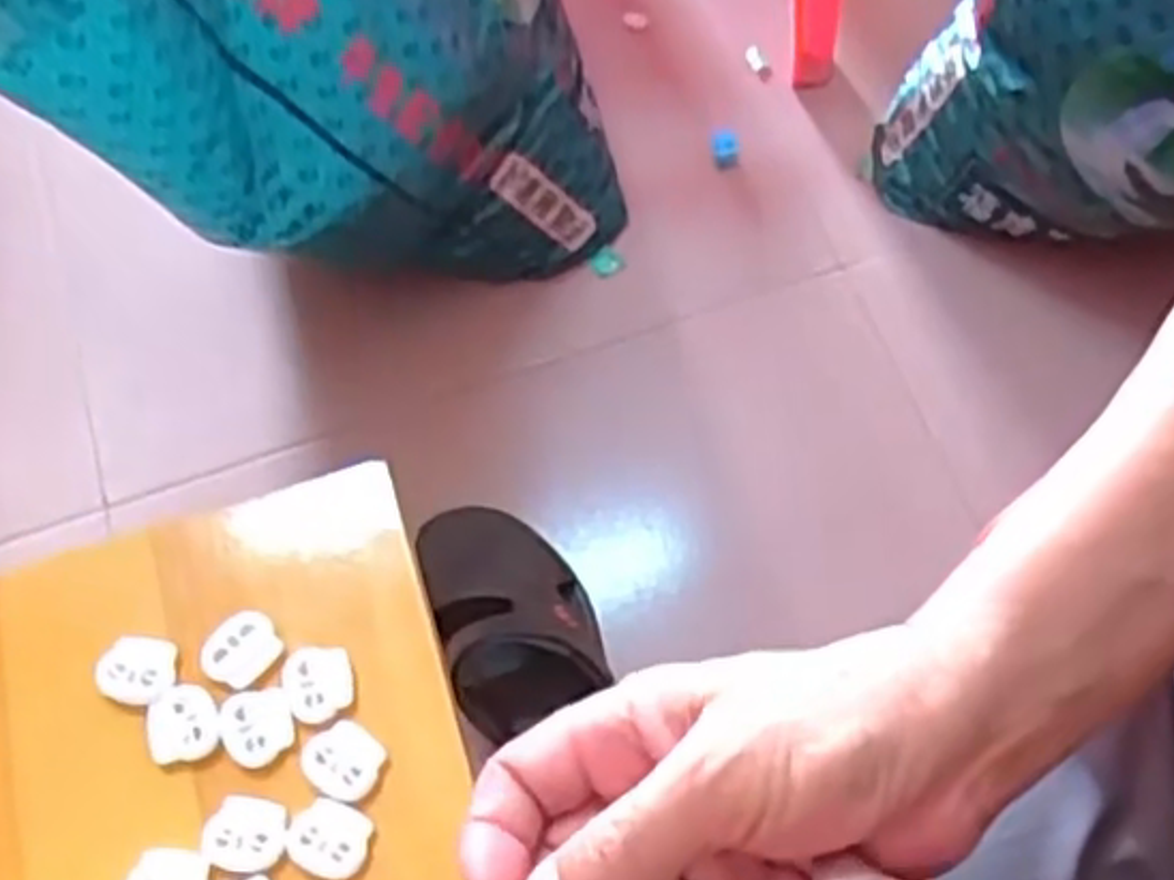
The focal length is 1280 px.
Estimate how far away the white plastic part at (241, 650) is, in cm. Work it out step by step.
Edge pixels: (271, 619), (209, 681)
Actual span ≈ 2.6 cm
Span in the image = √((271 - 209)² + (681 - 619)²) = 88 px
Distance = focal length · actual span / span in the image = 1280 · 2.6 / 88 = 37.8 cm
